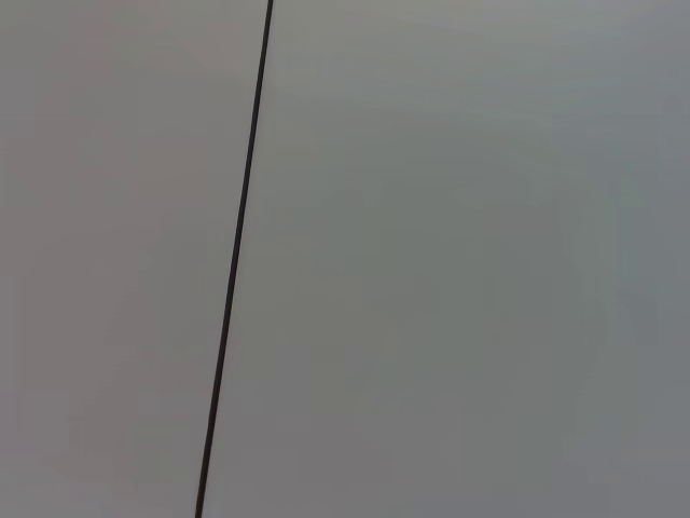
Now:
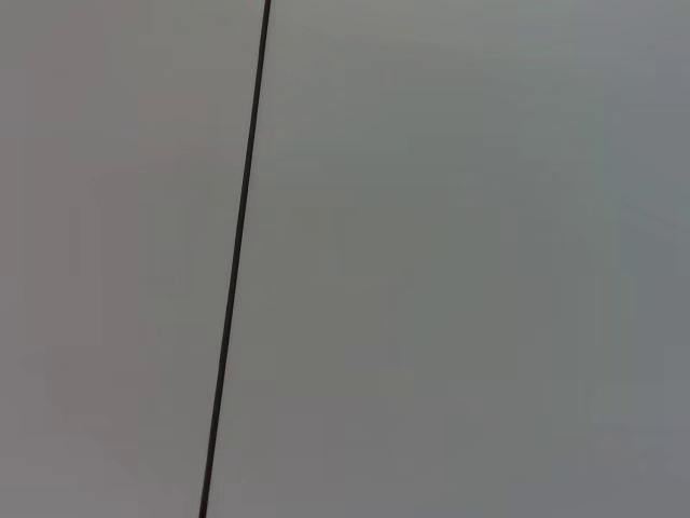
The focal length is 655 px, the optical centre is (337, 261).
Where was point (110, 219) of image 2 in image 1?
[106, 278]
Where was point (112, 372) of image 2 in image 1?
[104, 428]
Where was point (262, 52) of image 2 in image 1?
[254, 120]
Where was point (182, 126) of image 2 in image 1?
[177, 190]
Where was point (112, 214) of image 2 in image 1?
[108, 273]
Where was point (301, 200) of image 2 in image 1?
[289, 259]
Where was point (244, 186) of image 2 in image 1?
[235, 246]
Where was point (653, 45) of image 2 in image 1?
[621, 115]
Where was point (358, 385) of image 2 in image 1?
[344, 440]
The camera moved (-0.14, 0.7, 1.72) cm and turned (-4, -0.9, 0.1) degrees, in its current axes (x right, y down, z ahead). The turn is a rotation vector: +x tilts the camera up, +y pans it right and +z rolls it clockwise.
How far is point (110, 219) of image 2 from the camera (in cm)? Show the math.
Match in image 1: (106, 278)
Lens distortion: small
Without the rotation = (106, 278) rotated by (4, 0.9, -0.1) degrees = (117, 233)
Disparity in y = 233 - 219 = 14 px
Pixels from centre = 233 - 261 = -28 px
Depth = (focal length × move down - pixels from centre × move ahead) / disparity = (655 × 0.7 - (-28) × 1.72) / 14 = (458.5 - (-48.16)) / 14 = 506.66 / 14 = 36.2 cm
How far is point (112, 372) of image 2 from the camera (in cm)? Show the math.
Match in image 1: (104, 428)
Lens distortion: small
Without the rotation = (104, 428) rotated by (4, 0.9, -0.1) degrees = (119, 380)
Disparity in y = 380 - 372 = 8 px, too small to triangulate
Depth by eye ≈ 35.5 cm
